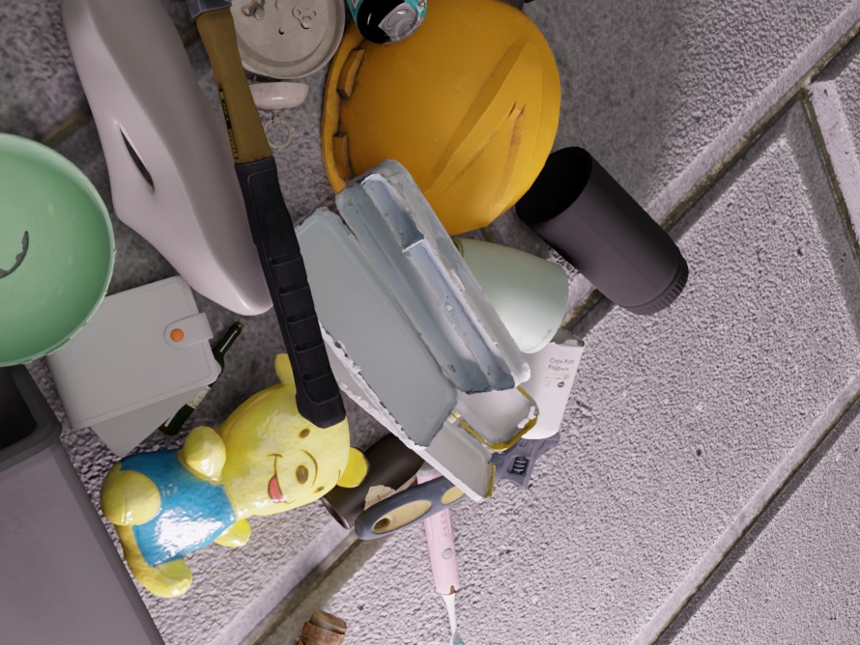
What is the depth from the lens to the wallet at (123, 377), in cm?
66.3
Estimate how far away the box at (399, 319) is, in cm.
68.8
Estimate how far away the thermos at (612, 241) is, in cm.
86.7
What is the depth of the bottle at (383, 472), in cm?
81.7
